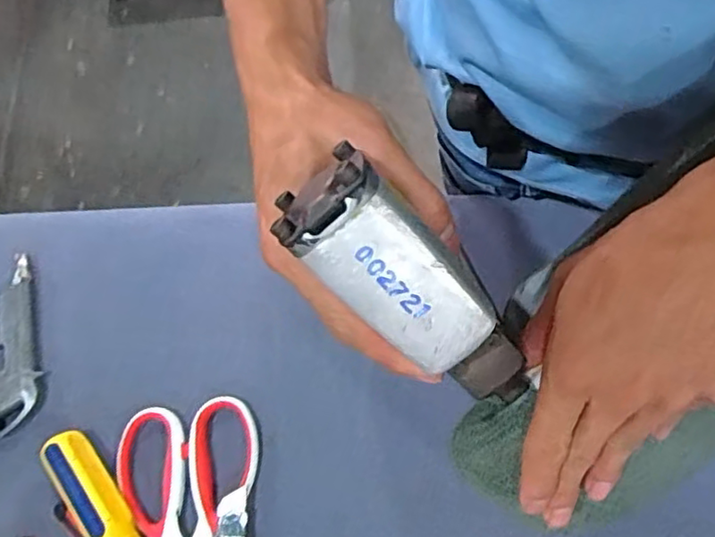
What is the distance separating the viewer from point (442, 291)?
248 mm

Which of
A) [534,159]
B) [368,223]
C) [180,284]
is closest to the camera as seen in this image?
[368,223]

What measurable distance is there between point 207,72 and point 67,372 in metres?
1.152

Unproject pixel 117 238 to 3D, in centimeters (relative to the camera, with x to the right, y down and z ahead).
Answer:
(-19.6, -2.5, 58.2)

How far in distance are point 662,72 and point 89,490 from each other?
44.8 cm

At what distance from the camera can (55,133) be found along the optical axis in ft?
5.213

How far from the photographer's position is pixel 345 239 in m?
0.236

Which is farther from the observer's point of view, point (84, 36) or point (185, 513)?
point (84, 36)

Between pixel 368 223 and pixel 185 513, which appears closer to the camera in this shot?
pixel 368 223

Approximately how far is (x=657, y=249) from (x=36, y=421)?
0.467 metres

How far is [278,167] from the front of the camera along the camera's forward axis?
0.287m

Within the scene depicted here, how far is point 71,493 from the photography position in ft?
1.565

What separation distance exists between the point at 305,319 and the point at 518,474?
252 mm

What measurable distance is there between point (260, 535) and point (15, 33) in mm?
1639

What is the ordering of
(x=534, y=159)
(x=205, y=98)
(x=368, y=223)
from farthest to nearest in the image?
(x=205, y=98)
(x=534, y=159)
(x=368, y=223)

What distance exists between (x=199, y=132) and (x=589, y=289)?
4.499 ft

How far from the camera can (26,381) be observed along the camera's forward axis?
53.1 centimetres

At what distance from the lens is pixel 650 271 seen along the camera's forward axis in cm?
24.1

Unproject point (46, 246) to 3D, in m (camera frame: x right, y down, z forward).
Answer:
(-0.250, -0.018, 0.580)

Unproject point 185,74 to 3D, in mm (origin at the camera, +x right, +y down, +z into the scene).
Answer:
(-380, -442, 1553)

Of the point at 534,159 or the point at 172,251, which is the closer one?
the point at 534,159

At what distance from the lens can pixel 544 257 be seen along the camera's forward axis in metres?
0.502

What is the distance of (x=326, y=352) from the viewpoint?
501 mm
